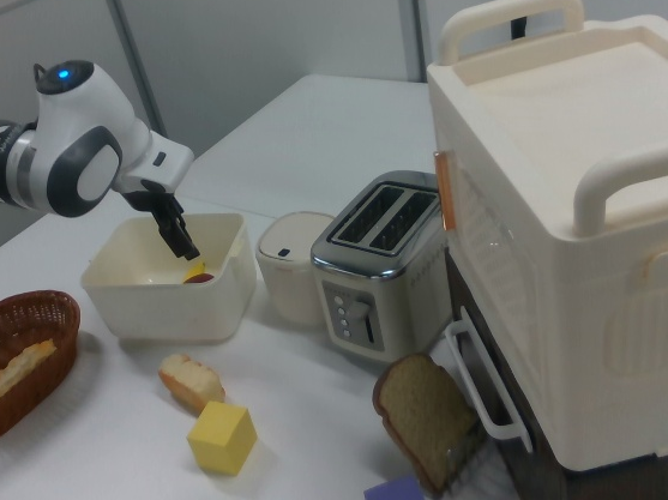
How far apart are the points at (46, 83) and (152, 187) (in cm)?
18.4
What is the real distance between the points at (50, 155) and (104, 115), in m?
0.082
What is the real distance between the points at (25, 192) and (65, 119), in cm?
9.6
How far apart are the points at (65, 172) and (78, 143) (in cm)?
3.8
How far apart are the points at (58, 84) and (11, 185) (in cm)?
12.9
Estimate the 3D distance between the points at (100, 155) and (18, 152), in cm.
9.2
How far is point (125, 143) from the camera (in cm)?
89.8
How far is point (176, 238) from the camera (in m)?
1.002
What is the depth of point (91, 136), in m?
0.837
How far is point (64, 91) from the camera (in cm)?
81.9
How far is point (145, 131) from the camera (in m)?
0.932
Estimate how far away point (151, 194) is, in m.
0.975
